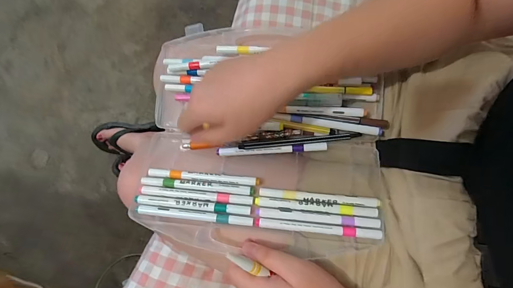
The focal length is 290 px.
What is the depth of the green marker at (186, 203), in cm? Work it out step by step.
Edges: (135, 199), (250, 211)
True size parallel to the image plane: about 13.2 cm
Size in the image = sqrt((250 - 135)^2 + (211 - 199)^2) = 116 px
Depth = focal length * true size / size in the image = 290 * 13.2 / 116 = 33.0 cm
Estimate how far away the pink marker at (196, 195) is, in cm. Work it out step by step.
Edges: (140, 189), (253, 202)
True size parallel to the image plane: about 13.0 cm
Size in the image = sqrt((253 - 140)^2 + (202 - 189)^2) = 114 px
Depth = focal length * true size / size in the image = 290 * 13.0 / 114 = 33.1 cm
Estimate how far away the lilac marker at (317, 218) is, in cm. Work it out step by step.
Edges: (254, 211), (381, 224)
True size parallel to the image plane: about 14.0 cm
Size in the image = sqrt((381 - 254)^2 + (224 - 211)^2) = 128 px
Depth = focal length * true size / size in the image = 290 * 14.0 / 128 = 31.7 cm
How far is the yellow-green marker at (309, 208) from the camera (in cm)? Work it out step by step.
Edges: (252, 201), (378, 213)
True size parallel to the image plane: about 14.0 cm
Size in the image = sqrt((378 - 252)^2 + (213 - 201)^2) = 127 px
Depth = focal length * true size / size in the image = 290 * 14.0 / 127 = 32.0 cm
